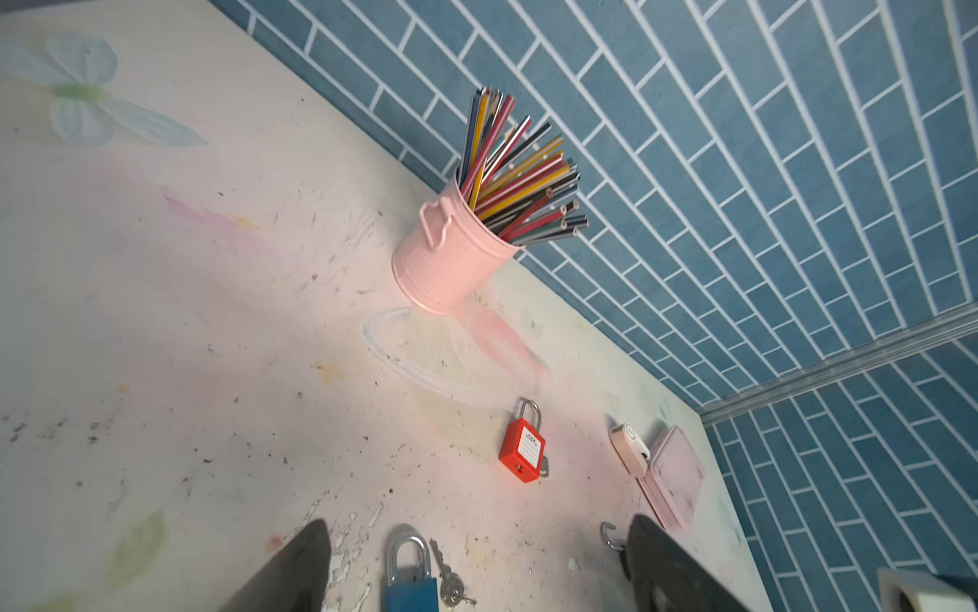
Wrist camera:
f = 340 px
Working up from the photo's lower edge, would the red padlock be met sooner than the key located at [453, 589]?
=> no
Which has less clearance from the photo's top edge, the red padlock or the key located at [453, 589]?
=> the red padlock
